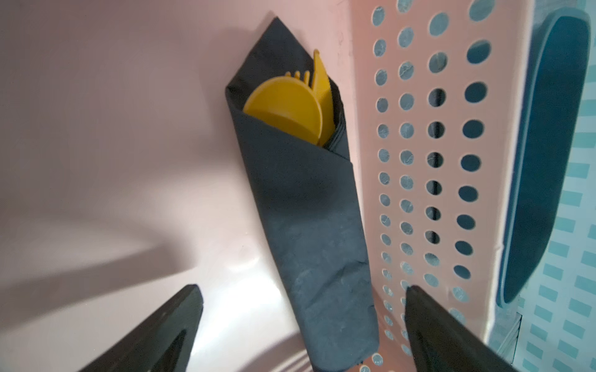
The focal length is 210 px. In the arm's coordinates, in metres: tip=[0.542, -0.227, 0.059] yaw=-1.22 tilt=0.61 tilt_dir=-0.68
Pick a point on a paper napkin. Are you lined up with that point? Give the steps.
Paper napkin: at (306, 209)
Going straight down, the gripper lands at: (278, 273)
Gap right in the picture ≈ 0.014 m
Gap up in the picture ≈ 0.033 m
Picture right, in the arm's axes = (cos(yaw), sin(yaw)) = (cos(-1.22), sin(-1.22)) = (0.344, -0.939)
Picture up, in the arm's axes = (-sin(yaw), cos(yaw)) = (0.939, 0.344)
Move = gap right · picture right + gap up · picture up = 0.014 · (0.344, -0.939) + 0.033 · (0.939, 0.344) = (0.036, -0.002) m
Goal = tip + move = (0.542, -0.227) + (0.036, -0.002) = (0.578, -0.229) m
Distance to move = √(0.036² + (-0.002)²) = 0.036 m
Lined up (within 0.02 m)? 0.036 ≥ 0.02, so no
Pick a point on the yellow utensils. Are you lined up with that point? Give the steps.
Yellow utensils: at (290, 106)
Going straight down, the gripper lands at: (278, 273)
Gap right in the picture ≈ 0.004 m
Gap up in the picture ≈ 0.081 m
Picture right, in the arm's axes = (cos(yaw), sin(yaw)) = (cos(-1.22), sin(-1.22)) = (0.344, -0.939)
Picture up, in the arm's axes = (-sin(yaw), cos(yaw)) = (0.939, 0.344)
Move = gap right · picture right + gap up · picture up = 0.004 · (0.344, -0.939) + 0.081 · (0.939, 0.344) = (0.077, 0.024) m
Goal = tip + move = (0.542, -0.227) + (0.077, 0.024) = (0.619, -0.203) m
Distance to move = √(0.077² + 0.024²) = 0.081 m
Lined up (within 0.02 m)? 0.081 ≥ 0.02, so no
